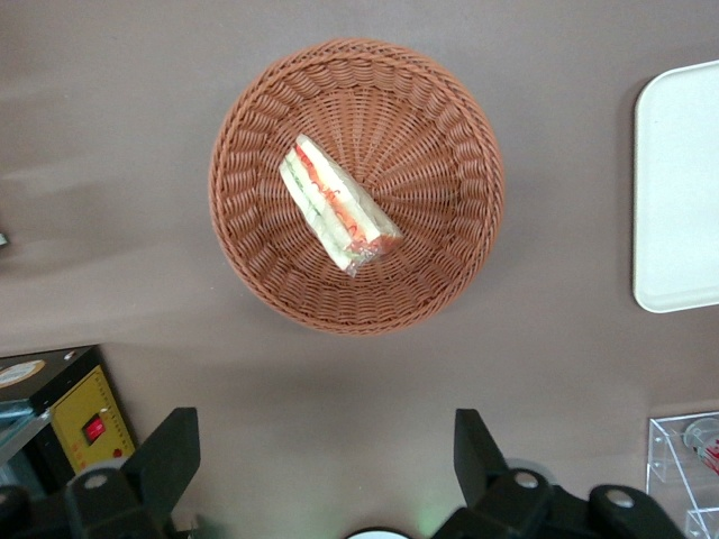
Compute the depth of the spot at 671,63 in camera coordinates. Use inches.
About 17.0 in from the camera.
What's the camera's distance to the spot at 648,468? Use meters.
That's 0.594 m.
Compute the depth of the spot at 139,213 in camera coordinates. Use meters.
Somewhere near 0.500 m.
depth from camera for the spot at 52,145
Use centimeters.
It's roughly 47.7 cm from the lens.
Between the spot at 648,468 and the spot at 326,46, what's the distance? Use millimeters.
Looks like 665 mm.
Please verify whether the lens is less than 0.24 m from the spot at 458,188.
No.
